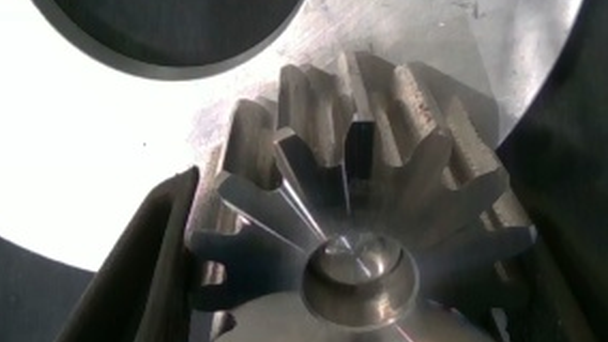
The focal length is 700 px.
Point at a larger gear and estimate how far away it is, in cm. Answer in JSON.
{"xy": [360, 210], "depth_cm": 9.5}
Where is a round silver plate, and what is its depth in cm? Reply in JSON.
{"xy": [37, 133], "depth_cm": 12.3}
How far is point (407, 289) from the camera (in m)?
0.10
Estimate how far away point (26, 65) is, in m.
0.12
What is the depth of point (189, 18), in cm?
12.0
